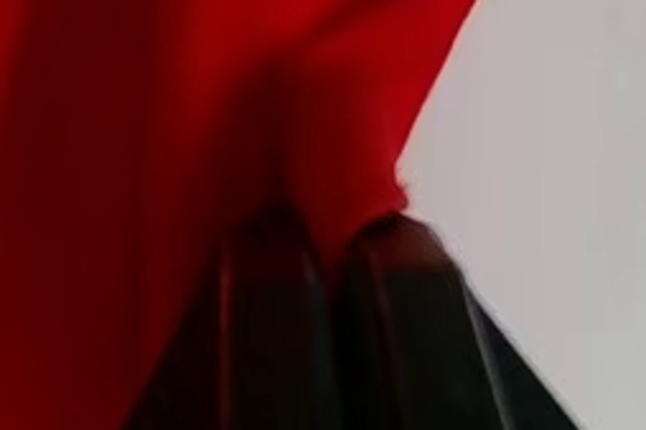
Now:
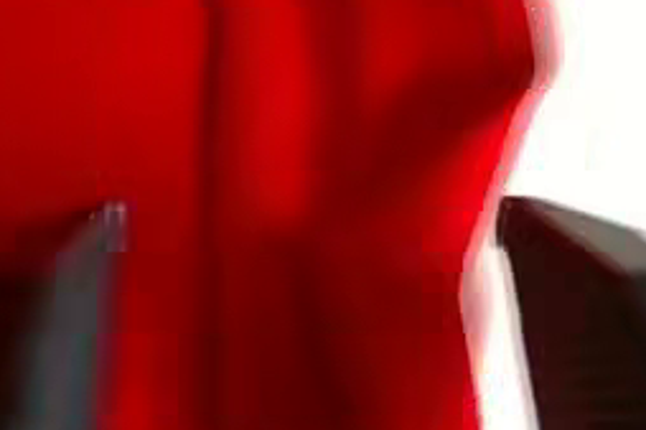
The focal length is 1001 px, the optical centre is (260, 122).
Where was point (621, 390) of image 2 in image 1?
on the gripper
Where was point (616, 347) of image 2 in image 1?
on the gripper
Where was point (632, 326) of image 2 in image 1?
on the gripper
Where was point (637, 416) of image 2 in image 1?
on the gripper
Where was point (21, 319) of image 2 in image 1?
on the gripper
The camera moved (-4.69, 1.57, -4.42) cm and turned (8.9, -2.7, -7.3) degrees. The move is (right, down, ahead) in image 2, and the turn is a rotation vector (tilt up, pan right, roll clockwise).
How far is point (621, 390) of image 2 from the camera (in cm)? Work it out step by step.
In image 1: it moves with the camera, so can't triangulate
Depth ≈ 7.3 cm
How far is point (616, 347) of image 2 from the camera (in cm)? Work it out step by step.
In image 1: it moves with the camera, so can't triangulate
Depth ≈ 7.4 cm
